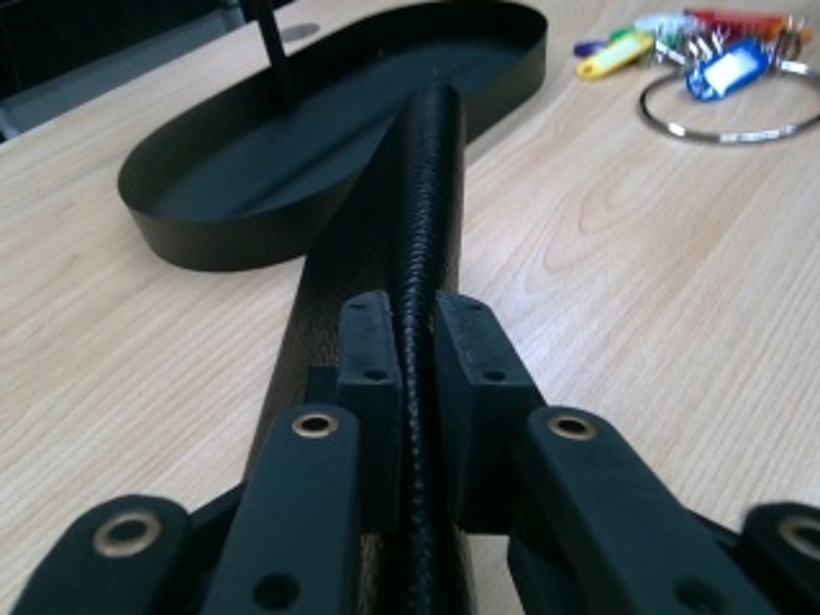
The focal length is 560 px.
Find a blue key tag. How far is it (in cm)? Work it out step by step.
Pixel: (739, 65)
Edges: (690, 93), (764, 51)
Apparent size = sqrt((764 - 690)**2 + (93 - 51)**2) = 85 px
True size ~ 4.6 cm
Depth = focal length * true size / apparent size = 560 * 4.6 / 85 = 30.3 cm
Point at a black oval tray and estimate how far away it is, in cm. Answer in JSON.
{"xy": [237, 178], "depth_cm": 33.8}
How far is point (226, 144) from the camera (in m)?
0.37
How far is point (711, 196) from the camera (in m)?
0.24
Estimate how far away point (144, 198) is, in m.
0.32
